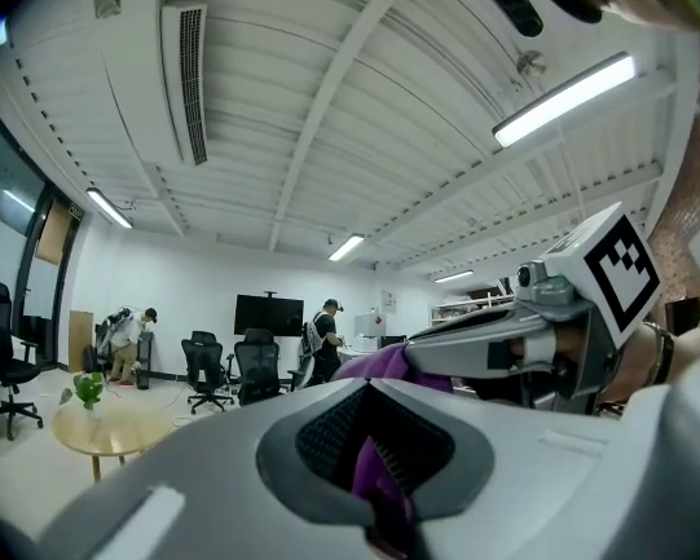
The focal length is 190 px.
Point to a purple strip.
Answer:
(374, 467)

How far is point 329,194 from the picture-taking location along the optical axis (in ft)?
8.805

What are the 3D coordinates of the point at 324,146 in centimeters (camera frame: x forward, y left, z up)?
(194.5, 30.8, 149.5)

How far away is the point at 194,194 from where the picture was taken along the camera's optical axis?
2.529m

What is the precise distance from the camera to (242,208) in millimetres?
2938

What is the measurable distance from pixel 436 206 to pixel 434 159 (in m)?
0.704

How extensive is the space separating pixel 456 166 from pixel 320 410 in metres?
2.796

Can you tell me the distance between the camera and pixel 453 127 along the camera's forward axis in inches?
61.55

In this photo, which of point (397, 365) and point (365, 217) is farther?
point (365, 217)

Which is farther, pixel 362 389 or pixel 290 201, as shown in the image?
pixel 290 201

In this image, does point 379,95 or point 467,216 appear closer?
point 379,95

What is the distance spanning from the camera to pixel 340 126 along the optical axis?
1.703m

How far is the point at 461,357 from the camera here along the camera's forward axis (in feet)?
0.318

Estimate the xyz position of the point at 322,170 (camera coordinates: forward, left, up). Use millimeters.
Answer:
(2264, 355, 1380)

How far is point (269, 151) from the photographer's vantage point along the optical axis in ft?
6.541

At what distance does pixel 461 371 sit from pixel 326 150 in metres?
2.464

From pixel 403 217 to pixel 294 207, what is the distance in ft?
5.750

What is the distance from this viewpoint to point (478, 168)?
1.944m
